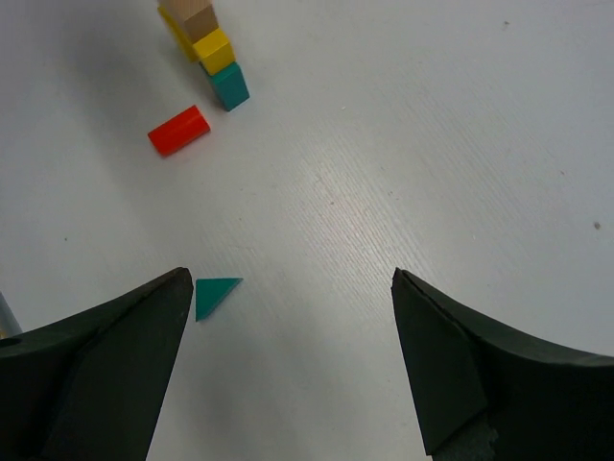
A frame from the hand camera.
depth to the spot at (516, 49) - 35.4 cm
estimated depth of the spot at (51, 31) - 36.1 cm
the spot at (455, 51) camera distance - 35.4 cm
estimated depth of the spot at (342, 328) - 32.7 cm
